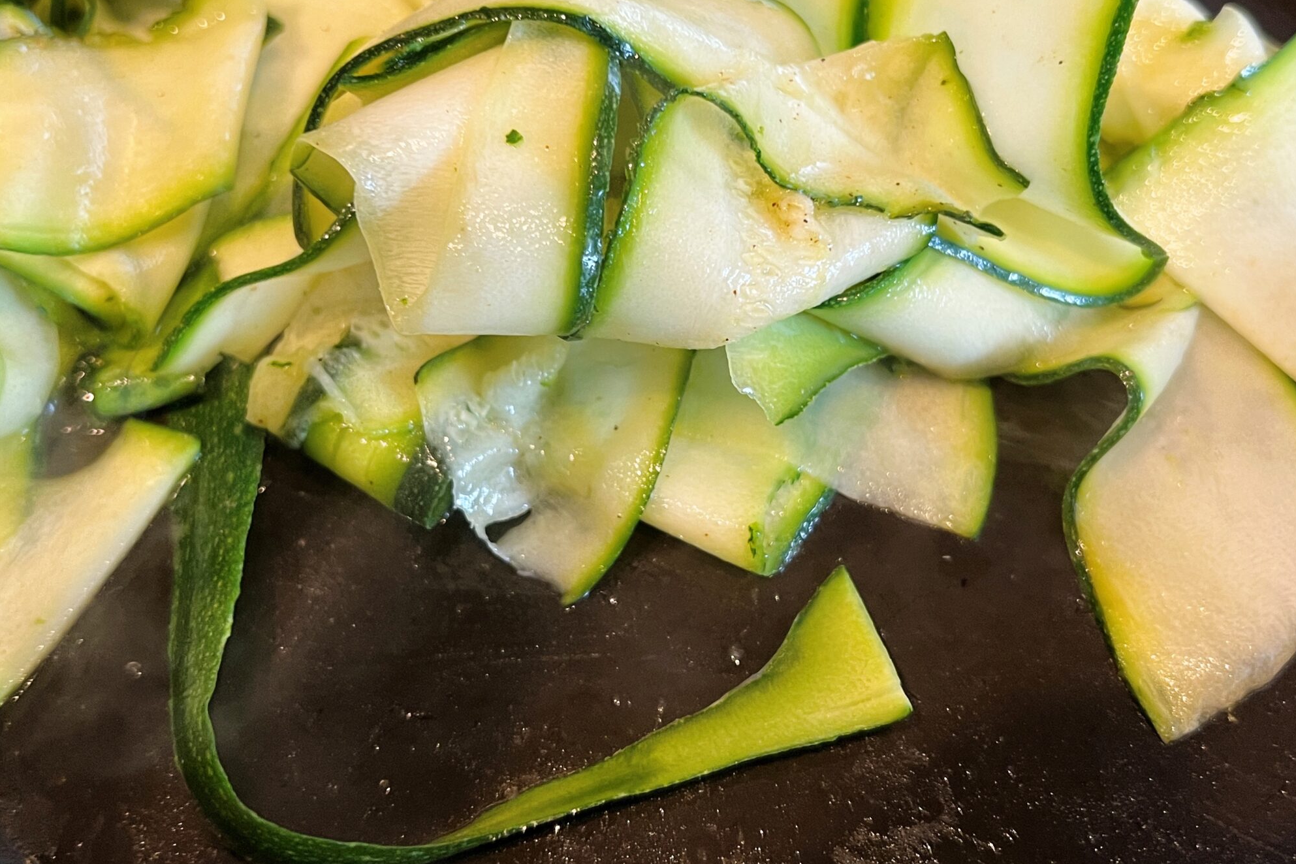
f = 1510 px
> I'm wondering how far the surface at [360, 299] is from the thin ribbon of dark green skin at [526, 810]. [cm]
approximately 8.0 cm
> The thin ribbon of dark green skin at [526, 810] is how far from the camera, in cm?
approximately 20.8 cm
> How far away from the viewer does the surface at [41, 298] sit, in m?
approximately 0.237 m
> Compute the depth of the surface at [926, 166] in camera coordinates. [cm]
approximately 21.9 cm
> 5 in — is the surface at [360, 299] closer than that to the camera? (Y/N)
N
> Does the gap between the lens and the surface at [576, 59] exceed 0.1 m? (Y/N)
Y
